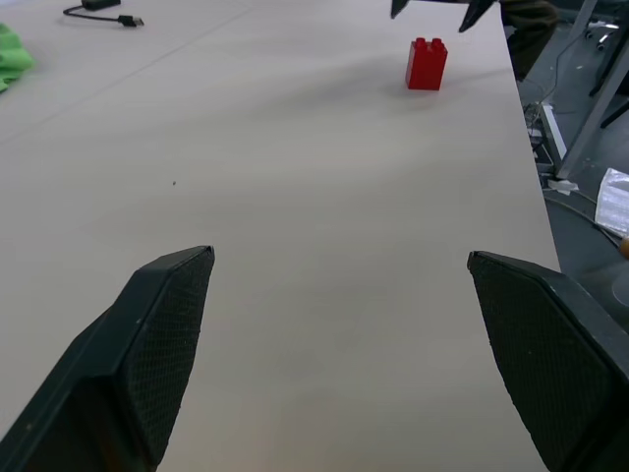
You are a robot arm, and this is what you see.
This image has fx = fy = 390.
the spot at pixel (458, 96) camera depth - 36 cm
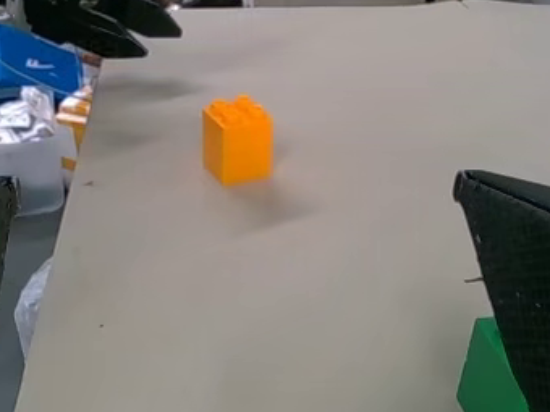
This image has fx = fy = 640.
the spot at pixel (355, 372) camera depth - 26 cm
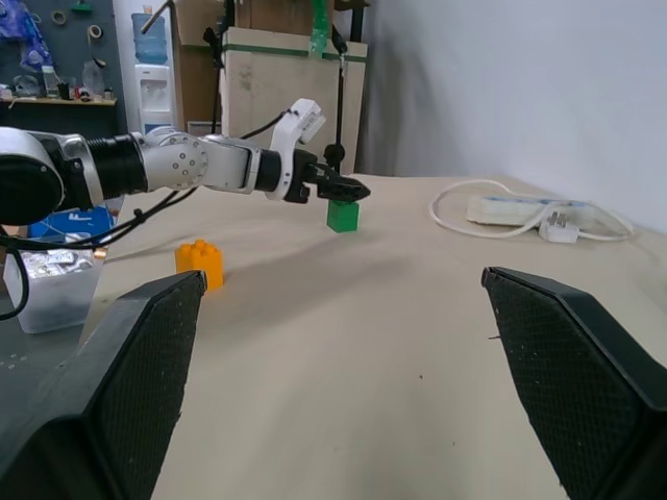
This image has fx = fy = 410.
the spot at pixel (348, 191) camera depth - 50 cm
